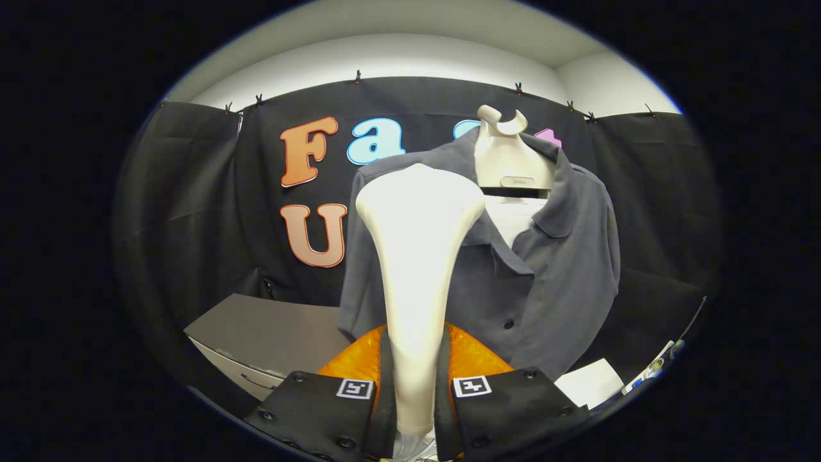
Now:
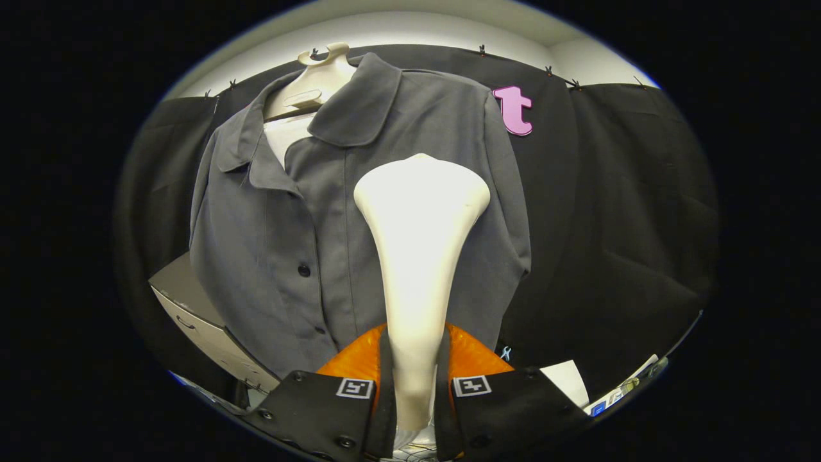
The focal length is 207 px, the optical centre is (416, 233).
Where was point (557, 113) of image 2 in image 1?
[580, 150]
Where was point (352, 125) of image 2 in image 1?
[564, 215]
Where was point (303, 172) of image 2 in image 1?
[536, 250]
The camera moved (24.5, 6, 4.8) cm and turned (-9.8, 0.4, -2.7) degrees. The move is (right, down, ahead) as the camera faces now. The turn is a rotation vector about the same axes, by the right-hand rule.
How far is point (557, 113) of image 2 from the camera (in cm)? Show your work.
Same point in image 1: (580, 150)
Lens distortion: too large to triangulate
Depth by eye ≈ 64.6 cm
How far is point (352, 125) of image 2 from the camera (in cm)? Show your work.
Same point in image 1: (564, 215)
Lens distortion: too large to triangulate
Depth by eye ≈ 15.7 cm
